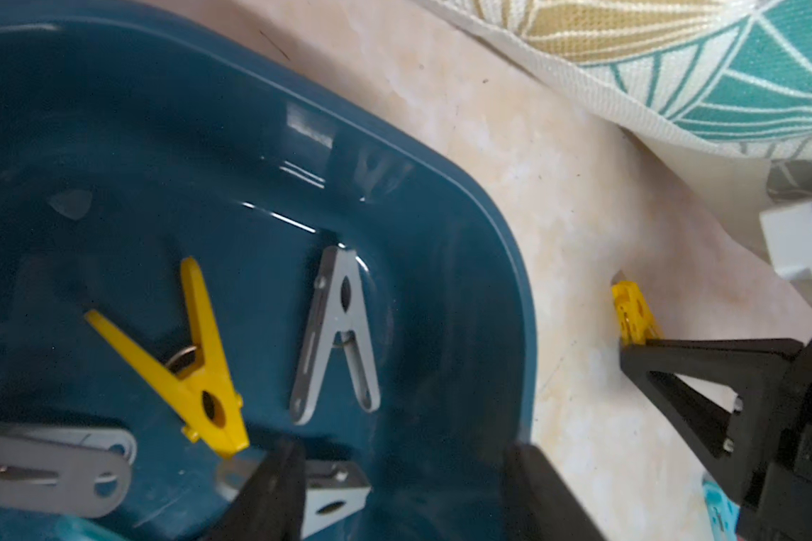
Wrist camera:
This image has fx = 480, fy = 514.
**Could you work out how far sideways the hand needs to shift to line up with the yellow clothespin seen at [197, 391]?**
Left: 5.8 centimetres

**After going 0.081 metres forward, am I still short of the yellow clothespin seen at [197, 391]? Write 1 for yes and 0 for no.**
0

